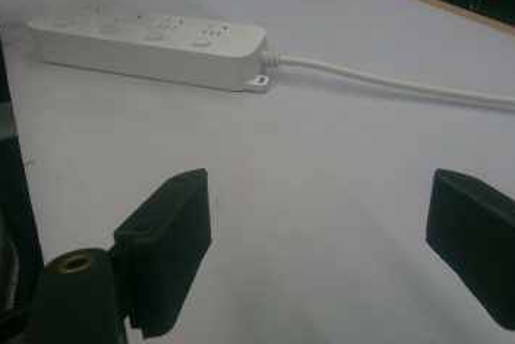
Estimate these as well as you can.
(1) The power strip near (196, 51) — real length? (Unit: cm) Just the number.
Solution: 19.6
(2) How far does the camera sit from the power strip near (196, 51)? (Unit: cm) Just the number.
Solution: 25.0
